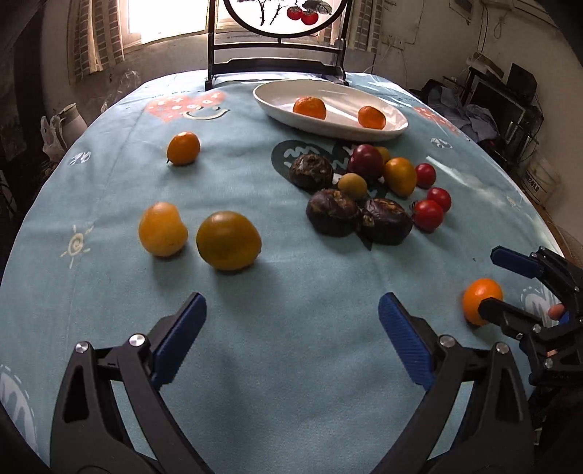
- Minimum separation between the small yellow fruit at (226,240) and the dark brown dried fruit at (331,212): 4.5 cm
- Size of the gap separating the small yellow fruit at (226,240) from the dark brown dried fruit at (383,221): 7.9 cm
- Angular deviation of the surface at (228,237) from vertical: 49°
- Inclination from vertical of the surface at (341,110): 89°
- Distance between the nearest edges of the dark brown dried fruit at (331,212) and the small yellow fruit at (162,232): 8.9 cm
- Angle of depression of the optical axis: 52°
